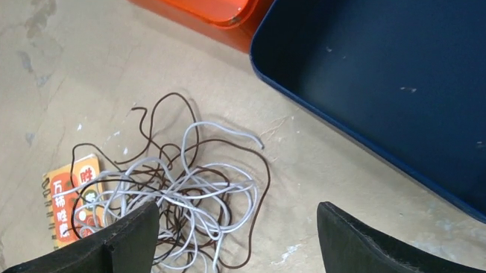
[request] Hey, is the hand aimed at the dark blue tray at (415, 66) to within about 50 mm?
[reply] No.
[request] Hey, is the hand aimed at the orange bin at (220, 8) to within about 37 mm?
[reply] Yes.
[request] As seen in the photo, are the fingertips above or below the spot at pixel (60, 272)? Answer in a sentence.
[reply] In the photo, the fingertips are above the spot at pixel (60, 272).
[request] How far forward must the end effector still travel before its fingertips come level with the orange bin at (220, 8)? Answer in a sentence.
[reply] In the gripper's forward direction, the gap from the tips to the orange bin at (220, 8) measures 18.8 cm.
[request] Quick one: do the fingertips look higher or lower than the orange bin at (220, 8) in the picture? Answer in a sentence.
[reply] In the picture, the fingertips appear lower than the orange bin at (220, 8).
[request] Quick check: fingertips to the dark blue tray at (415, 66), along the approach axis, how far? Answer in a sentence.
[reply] In the pointing direction, the distance still to close between the jaws and the dark blue tray at (415, 66) is 11.2 cm.
